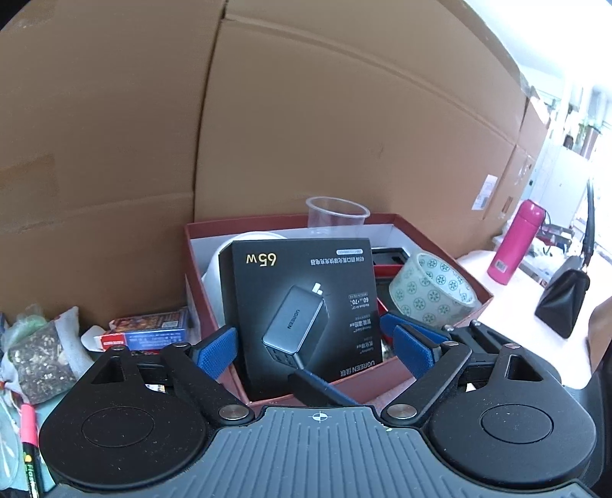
Q1. Estimate how far from the lens the surface at (121,113) is. A rough figure will do.
A1. 0.16 m

Q2. Compute the depth of the surface at (331,191) in camera coordinates. A rough figure will do.
A2. 0.33 m

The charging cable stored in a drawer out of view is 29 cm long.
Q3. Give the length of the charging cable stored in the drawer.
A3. 29 cm

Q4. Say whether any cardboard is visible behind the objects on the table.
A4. Yes, there is cardboard behind the objects.

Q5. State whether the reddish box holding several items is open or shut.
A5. The reddish box is open.

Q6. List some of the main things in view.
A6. Charger box, open box, clear plastic cup, tape roll, pink bottle, cardboard, gripper

